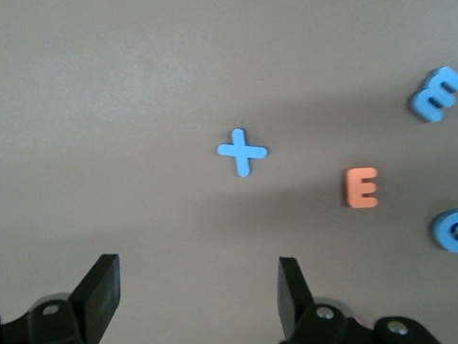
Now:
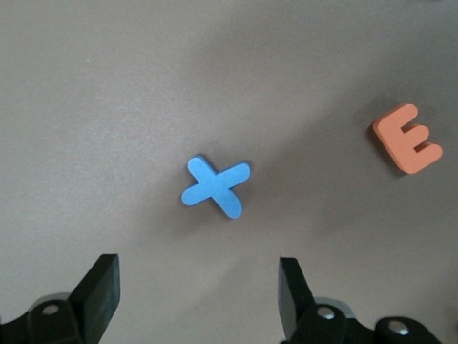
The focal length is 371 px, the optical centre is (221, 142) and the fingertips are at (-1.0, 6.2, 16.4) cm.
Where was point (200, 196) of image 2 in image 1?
[229, 152]
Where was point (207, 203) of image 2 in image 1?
[231, 158]
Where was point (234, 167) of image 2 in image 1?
[258, 147]
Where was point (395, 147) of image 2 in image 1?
[352, 188]
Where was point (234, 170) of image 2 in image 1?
[257, 149]
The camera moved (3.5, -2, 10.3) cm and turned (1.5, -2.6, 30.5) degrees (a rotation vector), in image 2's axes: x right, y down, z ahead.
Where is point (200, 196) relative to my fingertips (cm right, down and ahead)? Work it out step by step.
Same point in image 1: (229, 152)
Lens distortion: small
With the camera's turn undone = (229, 152) rotated by (-1.5, 2.6, -30.5) degrees = (252, 151)
Disparity in x = 252 - 200 = 52 px
Pixels from centre = 252 - 221 = 31 px
Depth = (focal length × move right - pixels from centre × move ahead) / disparity = (371 × 3.5 - 31 × 10.3) / 52 = (1298.5 - 319.3) / 52 = 979.2 / 52 = 18.8 cm
Right of the camera = (x - centre x) × depth / focal length = (200 - 221) × 18.8 / 371 = -1.1 cm
Down from the camera = (y - centre y) × depth / focal length = (196 - 142) × 18.8 / 371 = 2.7 cm
Offset = (right, down, depth) - fingertips = (-1.1, 2.7, 18.8) - (-1.0, 6.2, 16.4) = (-0.1, -3.5, 2.4) cm
Between the fingers? no
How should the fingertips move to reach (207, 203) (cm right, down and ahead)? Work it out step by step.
Same point in image 1: (231, 158)
Lens distortion: small
With the camera's turn undone = (231, 158) rotated by (-1.5, 2.6, -30.5) degrees = (256, 156)
Disparity in x = 256 - 207 = 49 px
Pixels from centre = 256 - 221 = 35 px
Depth = (focal length × move right - pixels from centre × move ahead) / disparity = (371 × 3.5 - 35 × 10.3) / 49 = (1298.5 - 360.5) / 49 = 938 / 49 = 19.1 cm
Right of the camera = (x - centre x) × depth / focal length = (207 - 221) × 19.1 / 371 = -0.7 cm
Down from the camera = (y - centre y) × depth / focal length = (203 - 142) × 19.1 / 371 = 3.1 cm
Offset = (right, down, depth) - fingertips = (-0.7, 3.1, 19.1) - (-1.0, 6.2, 16.4) = (0.3, -3.1, 2.7) cm
Between the fingers? no
